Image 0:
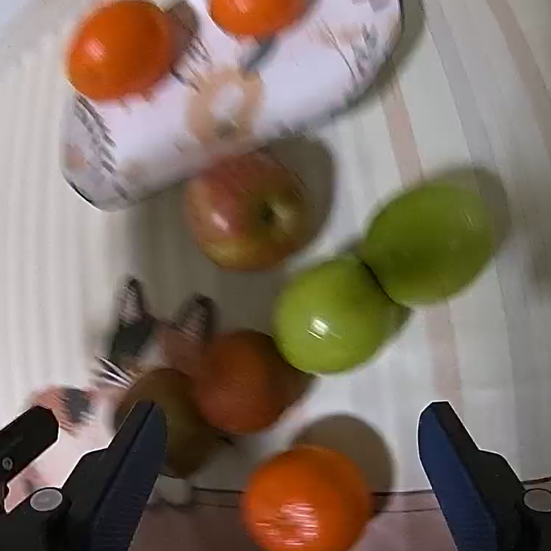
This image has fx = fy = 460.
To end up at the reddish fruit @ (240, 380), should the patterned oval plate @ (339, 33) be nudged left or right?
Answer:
left
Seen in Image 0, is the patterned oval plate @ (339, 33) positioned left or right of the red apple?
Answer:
right
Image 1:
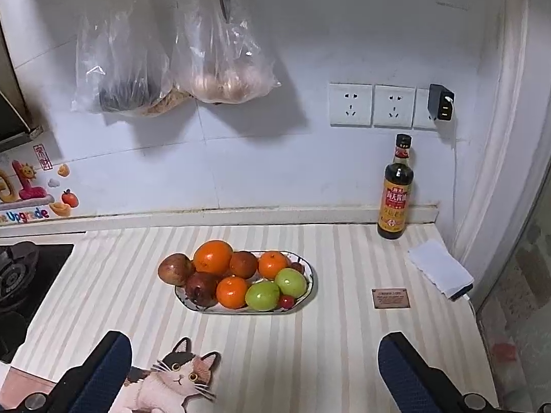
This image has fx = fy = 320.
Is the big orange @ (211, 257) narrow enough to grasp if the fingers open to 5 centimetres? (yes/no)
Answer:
No
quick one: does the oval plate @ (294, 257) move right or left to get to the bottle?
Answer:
right
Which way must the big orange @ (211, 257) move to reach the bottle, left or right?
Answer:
right
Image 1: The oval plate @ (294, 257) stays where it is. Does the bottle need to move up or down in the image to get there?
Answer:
down
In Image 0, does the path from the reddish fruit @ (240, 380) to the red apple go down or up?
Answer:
up
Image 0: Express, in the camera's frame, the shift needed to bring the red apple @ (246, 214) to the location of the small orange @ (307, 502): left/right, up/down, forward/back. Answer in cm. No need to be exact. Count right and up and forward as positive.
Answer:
3, -13, -1
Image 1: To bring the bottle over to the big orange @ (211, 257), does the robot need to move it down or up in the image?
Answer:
down
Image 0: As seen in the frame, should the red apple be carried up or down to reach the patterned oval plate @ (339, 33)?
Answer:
up
